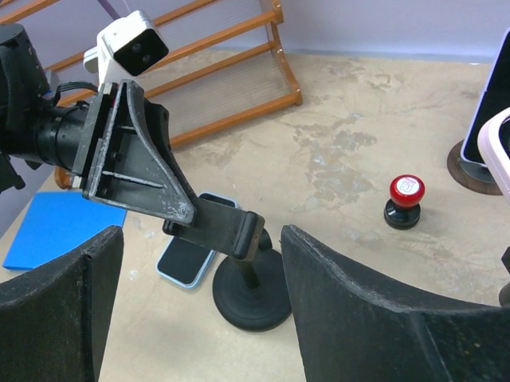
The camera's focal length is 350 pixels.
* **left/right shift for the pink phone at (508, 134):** right 13 cm
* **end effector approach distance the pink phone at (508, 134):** 3 cm
